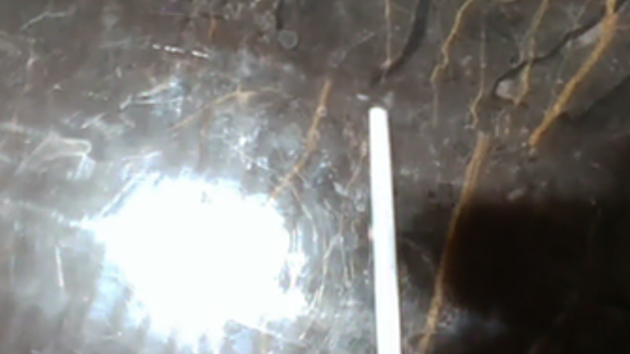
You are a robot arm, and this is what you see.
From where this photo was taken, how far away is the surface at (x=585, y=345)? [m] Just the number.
0.212
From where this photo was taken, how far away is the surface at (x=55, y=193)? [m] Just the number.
0.215
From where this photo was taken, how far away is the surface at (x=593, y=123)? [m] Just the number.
0.218
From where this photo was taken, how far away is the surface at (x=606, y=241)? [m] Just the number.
0.215
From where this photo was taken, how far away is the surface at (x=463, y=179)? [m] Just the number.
0.216
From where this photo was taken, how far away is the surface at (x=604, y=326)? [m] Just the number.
0.213
